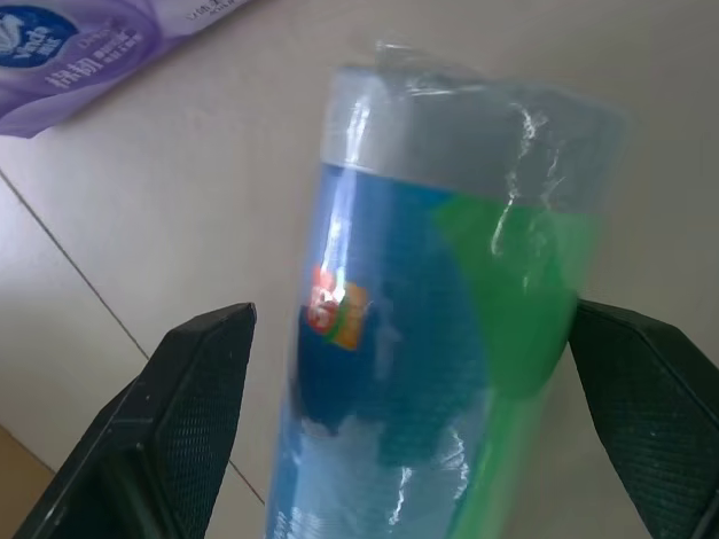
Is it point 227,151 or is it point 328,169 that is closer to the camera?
point 328,169

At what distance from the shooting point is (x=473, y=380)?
3.11 inches

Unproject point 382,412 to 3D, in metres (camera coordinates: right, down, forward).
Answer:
(0.004, 0.025, 0.080)

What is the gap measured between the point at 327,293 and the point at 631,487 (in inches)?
2.42

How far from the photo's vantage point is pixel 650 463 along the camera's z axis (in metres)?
0.071

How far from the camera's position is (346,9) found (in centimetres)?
11.6

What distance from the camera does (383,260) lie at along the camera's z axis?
75 mm

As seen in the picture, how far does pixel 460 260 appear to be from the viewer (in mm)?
73

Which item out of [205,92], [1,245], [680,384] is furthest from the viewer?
[1,245]

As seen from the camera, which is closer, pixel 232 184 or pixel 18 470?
pixel 232 184

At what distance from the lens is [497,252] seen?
0.073m

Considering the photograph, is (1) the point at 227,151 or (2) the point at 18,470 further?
(2) the point at 18,470

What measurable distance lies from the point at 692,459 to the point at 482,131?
0.056 m

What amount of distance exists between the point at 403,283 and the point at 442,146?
0.023 meters

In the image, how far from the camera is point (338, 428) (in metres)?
0.084

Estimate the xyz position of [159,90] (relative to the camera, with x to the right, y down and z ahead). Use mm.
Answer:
(-63, -57, 142)

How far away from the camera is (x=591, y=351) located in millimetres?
85

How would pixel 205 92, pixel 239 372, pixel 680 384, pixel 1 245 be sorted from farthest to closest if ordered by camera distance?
pixel 1 245 → pixel 205 92 → pixel 239 372 → pixel 680 384

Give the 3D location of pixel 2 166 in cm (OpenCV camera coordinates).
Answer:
(-14.3, -4.1, 17.8)

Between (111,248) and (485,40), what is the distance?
0.144m

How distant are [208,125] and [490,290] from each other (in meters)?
0.106

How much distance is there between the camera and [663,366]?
2.66 inches
